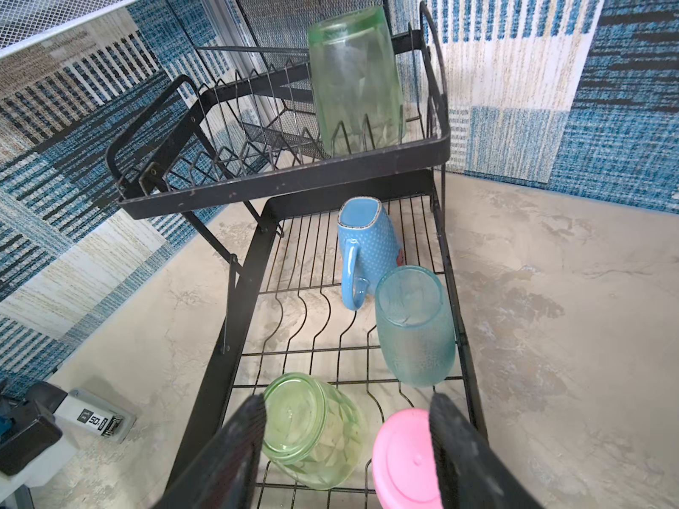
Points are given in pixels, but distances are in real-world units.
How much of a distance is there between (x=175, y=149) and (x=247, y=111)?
476mm

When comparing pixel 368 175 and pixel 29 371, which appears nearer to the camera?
pixel 368 175

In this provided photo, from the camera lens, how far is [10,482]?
199mm

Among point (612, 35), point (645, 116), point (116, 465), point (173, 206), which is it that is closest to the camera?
point (173, 206)

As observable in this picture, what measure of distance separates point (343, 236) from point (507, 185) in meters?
0.315

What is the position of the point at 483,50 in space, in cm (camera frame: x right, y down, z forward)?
(20.1, -26.4, 39.0)

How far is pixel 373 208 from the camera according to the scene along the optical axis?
33.3cm

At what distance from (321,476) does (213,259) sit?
42.2 centimetres

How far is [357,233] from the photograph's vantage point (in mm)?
323

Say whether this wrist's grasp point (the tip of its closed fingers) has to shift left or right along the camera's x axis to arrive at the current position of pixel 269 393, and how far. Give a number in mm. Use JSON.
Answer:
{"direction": "left", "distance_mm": 64}

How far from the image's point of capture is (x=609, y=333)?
305 mm

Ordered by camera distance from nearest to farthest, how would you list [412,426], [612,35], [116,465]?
1. [412,426]
2. [612,35]
3. [116,465]

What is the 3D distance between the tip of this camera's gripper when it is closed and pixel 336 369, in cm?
27.1

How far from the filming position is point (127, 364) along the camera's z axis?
0.471 metres

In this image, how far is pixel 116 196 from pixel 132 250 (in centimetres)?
11.1

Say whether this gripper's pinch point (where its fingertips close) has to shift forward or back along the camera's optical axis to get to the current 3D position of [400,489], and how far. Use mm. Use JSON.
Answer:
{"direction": "forward", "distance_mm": 86}

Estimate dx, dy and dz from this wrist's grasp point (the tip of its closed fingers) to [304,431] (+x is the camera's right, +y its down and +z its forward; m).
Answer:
(-0.031, 0.083, 0.137)

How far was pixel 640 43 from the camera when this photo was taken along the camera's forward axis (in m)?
0.301

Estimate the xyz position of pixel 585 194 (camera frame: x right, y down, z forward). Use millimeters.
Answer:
(381, -87, 432)

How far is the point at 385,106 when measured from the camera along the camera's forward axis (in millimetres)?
242

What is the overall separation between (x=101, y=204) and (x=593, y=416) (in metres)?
0.791

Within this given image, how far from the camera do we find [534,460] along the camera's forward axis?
0.865 feet

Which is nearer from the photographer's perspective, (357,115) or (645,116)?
(357,115)

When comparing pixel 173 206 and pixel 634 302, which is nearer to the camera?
pixel 173 206

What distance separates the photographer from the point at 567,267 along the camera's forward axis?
14.16 inches

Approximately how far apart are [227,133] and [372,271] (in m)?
0.547

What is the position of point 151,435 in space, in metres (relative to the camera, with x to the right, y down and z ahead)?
(-0.249, 0.224, 0.388)
